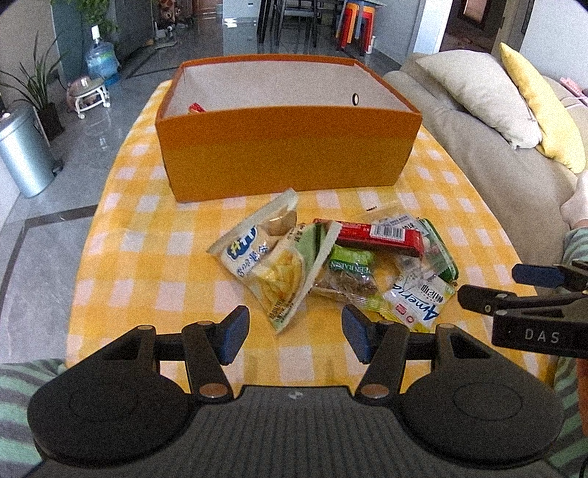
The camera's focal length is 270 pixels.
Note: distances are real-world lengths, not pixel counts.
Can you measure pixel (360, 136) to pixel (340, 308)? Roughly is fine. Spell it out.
Nineteen centimetres.
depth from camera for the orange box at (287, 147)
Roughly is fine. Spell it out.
Twenty-eight centimetres.
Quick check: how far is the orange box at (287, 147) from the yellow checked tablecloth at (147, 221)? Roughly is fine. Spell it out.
Eighteen centimetres.
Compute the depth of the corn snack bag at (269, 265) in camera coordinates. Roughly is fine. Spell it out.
Twenty-one centimetres.
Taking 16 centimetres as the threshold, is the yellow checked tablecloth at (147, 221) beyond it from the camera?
Yes.
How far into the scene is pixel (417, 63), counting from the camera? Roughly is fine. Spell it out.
Sixty-five centimetres.
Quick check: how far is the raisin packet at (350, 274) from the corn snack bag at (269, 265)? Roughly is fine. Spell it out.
Seven centimetres.
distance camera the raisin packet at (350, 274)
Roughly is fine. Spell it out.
Twenty-four centimetres.
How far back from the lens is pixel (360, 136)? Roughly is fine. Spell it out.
Twenty-nine centimetres.
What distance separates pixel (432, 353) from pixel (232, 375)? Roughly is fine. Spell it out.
Seventeen centimetres.
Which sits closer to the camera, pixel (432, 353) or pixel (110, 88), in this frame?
Pixel (432, 353).
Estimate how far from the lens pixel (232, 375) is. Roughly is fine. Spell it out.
Twenty-one centimetres.
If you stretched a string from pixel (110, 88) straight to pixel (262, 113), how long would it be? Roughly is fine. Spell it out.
Two hundred twenty-five centimetres.
